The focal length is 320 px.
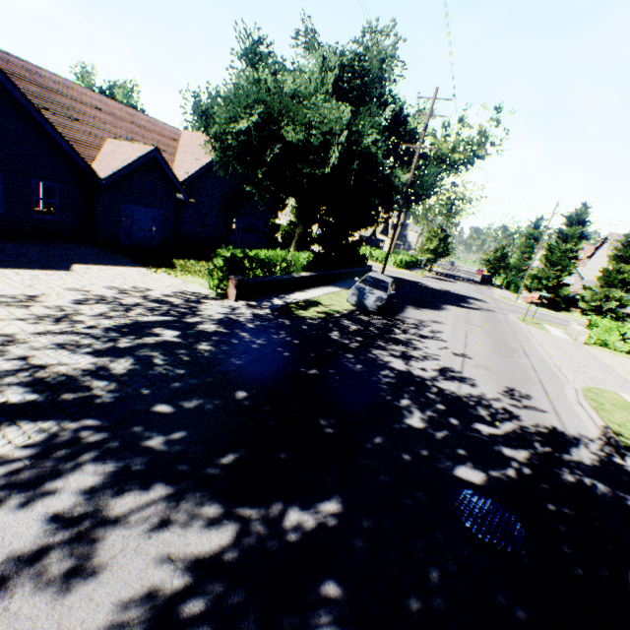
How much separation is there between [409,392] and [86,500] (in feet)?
22.7

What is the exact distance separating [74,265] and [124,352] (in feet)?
25.4

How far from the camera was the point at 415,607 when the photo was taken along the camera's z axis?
11.2ft

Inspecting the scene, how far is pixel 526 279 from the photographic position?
38531 mm

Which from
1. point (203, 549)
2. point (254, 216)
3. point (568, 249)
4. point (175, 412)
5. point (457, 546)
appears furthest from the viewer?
point (568, 249)

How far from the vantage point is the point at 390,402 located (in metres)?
7.55

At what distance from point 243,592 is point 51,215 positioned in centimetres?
2645

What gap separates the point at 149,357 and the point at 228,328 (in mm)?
2860

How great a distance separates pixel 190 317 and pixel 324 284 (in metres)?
10.9

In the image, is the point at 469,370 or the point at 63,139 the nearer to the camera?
the point at 469,370

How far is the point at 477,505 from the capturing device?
16.5 feet

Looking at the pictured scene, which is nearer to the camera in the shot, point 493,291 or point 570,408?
point 570,408

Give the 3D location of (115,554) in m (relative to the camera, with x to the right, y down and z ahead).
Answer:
(-2.03, 2.44, 3.21)

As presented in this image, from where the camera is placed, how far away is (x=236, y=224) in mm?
24375

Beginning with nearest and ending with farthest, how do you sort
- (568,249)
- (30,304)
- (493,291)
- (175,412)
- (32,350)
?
(175,412) → (32,350) → (30,304) → (568,249) → (493,291)

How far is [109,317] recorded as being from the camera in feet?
27.6

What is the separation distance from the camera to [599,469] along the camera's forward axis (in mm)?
6938

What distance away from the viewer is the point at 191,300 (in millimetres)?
11234

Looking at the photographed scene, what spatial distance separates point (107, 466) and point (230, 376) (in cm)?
302

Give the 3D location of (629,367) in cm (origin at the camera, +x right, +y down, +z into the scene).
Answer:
(1761, 295, 1764)

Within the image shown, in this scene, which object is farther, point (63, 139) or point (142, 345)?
point (63, 139)

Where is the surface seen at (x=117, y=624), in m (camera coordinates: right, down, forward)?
(-1.70, 2.67, 2.72)

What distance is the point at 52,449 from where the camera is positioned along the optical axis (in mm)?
4191
